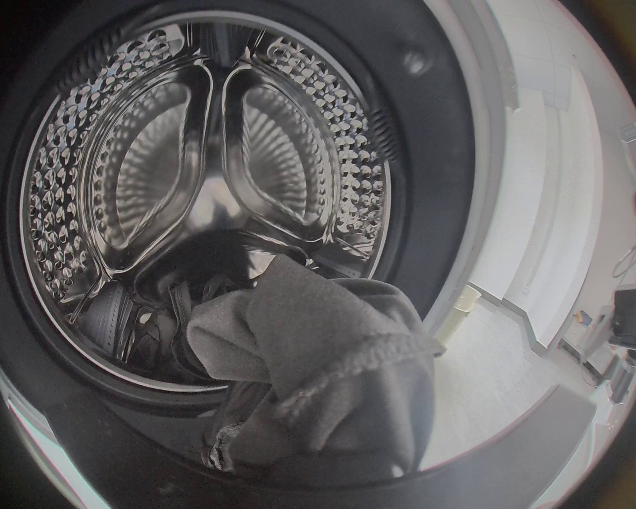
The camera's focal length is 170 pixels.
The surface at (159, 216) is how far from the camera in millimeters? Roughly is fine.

208 mm

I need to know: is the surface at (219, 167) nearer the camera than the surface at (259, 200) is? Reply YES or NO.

YES

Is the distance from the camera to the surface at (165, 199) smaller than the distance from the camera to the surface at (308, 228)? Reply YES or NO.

YES

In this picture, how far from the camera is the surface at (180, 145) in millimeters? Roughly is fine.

183 mm

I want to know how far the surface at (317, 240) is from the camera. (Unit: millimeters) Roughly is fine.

418 mm

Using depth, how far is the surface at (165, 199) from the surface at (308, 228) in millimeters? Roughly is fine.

288 mm

